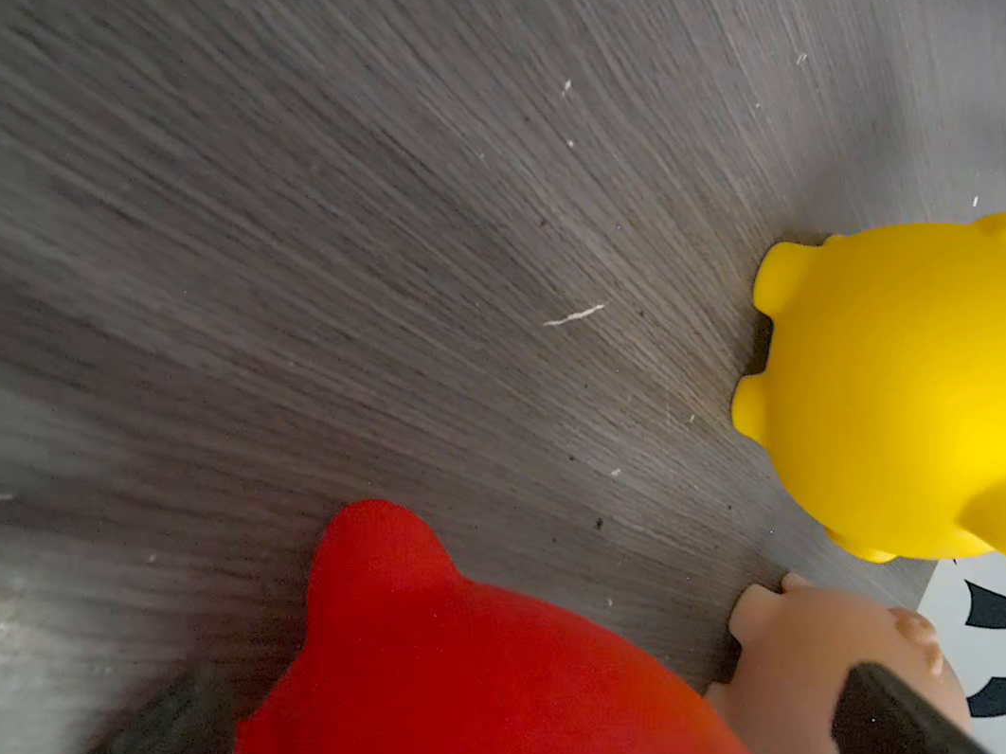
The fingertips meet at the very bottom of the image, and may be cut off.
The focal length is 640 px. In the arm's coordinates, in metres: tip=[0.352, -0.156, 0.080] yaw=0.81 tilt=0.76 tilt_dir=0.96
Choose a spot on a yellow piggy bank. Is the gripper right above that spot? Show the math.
Yellow piggy bank: at (918, 406)
Going straight down, the gripper lands at: (331, 519)
Offset right in the image: about 0.160 m
Offset up in the image: about -0.006 m (as if seen from straight overhead; perspective puts the point's pixel above the landing spot)
Image right, in the arm's axes = (cos(yaw), sin(yaw)) = (cos(0.81), sin(0.81)) = (0.689, 0.724)
Image up, in the arm's axes = (-sin(yaw), cos(yaw)) = (-0.724, 0.689)
Move = offset right * image right + offset up * image up = 0.160 * (0.689, 0.724) + (-0.006) * (-0.724, 0.689) = (0.115, 0.112) m
New position = tip + move = (0.352, -0.156) + (0.115, 0.112) = (0.467, -0.044) m
Distance to move = sqrt(0.115^2 + 0.112^2) = 0.161 m
Lined up (within 0.02 m)? 0.161 >= 0.02, so no
